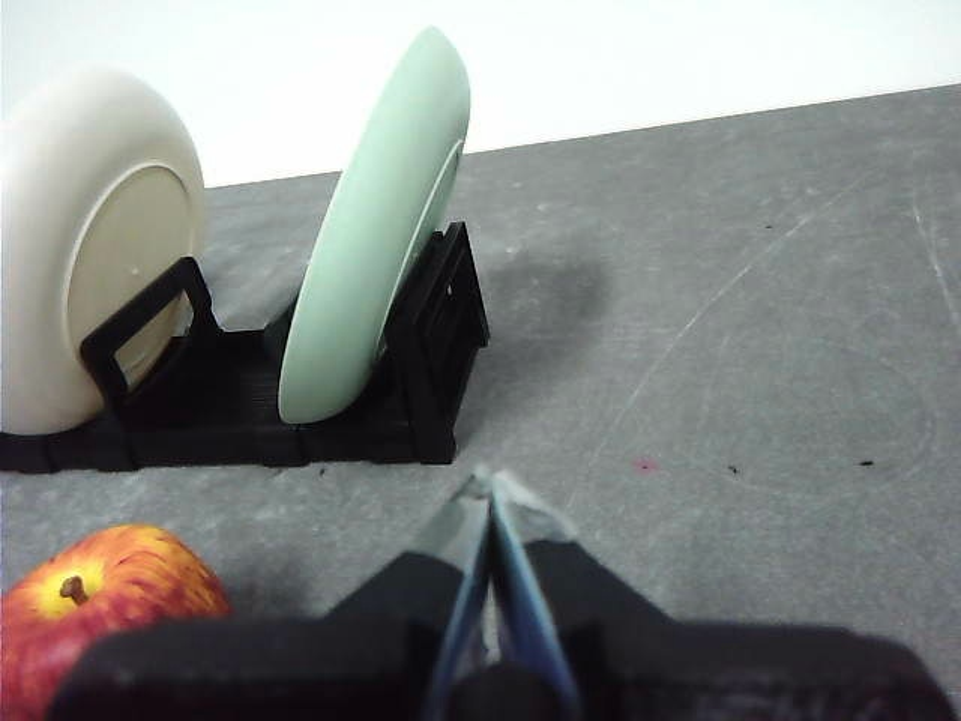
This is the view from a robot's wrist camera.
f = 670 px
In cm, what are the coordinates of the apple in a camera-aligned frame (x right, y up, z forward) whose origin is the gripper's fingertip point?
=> (-11.2, -4.2, 7.6)
